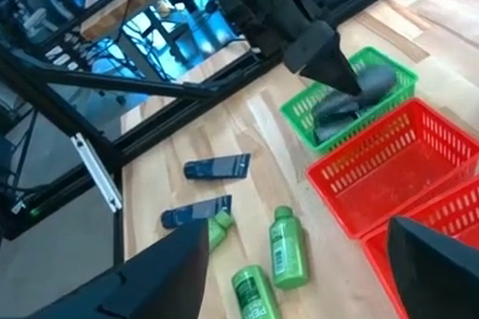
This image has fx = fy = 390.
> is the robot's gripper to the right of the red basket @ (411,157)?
no
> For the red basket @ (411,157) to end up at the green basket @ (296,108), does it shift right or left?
left
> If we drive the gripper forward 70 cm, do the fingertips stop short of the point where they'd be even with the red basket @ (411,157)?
no
